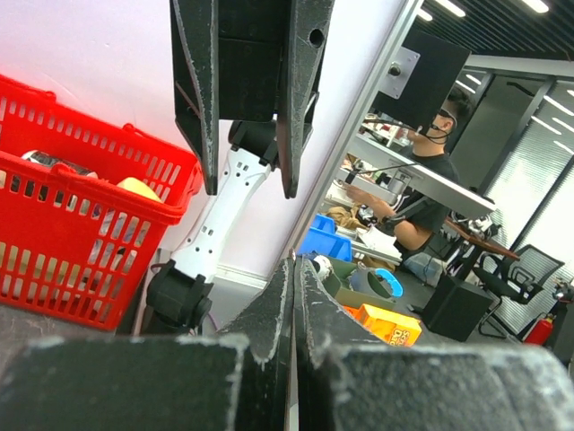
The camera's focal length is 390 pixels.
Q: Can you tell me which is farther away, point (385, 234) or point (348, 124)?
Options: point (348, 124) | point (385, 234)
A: point (385, 234)
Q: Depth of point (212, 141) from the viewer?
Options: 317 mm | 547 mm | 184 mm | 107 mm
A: 184 mm
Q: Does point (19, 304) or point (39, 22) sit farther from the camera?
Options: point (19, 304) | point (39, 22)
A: point (39, 22)
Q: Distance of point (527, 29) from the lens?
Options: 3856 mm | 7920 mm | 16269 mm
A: 3856 mm
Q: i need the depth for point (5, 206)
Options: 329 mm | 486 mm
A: 486 mm
